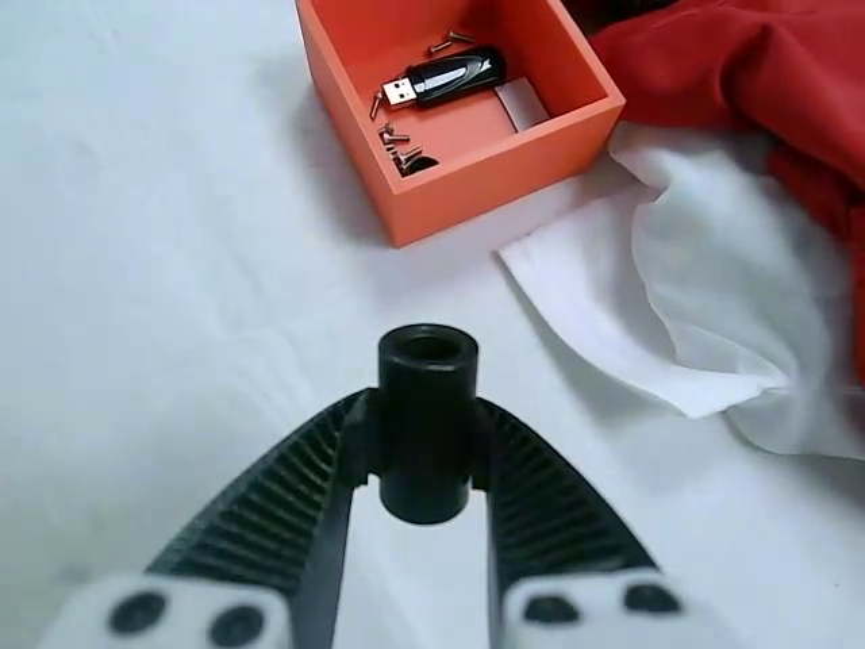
> Hey, how wide's the black cylindrical sleeve?
2.1 cm
> how long is the thing, the black cylindrical sleeve
4.4 cm
> What's the range from the camera to the black cylindrical sleeve?
11.9 cm
